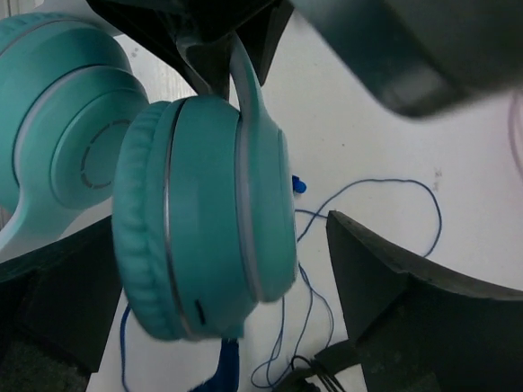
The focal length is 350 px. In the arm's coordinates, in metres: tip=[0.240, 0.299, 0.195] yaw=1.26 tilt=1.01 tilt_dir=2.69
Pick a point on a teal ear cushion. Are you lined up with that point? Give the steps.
Teal ear cushion: at (140, 171)
Going straight down, the gripper lands at: (229, 218)
Error right in the image: about -0.034 m
Error up in the image: about 0.013 m
Image right, in the arm's axes = (cos(yaw), sin(yaw)) = (cos(1.26), sin(1.26)) = (0.306, 0.952)
Image up, in the arm's axes = (-sin(yaw), cos(yaw)) = (-0.952, 0.306)
Move = error right * image right + error up * image up = -0.034 * (0.306, 0.952) + 0.013 * (-0.952, 0.306) = (-0.023, -0.028) m
Goal = tip + move = (0.240, 0.299) + (-0.023, -0.028) = (0.217, 0.271) m
Distance to move = sqrt((-0.023)^2 + (-0.028)^2) = 0.036 m
Lined up (within 0.02 m)? 0.036 >= 0.02, so no
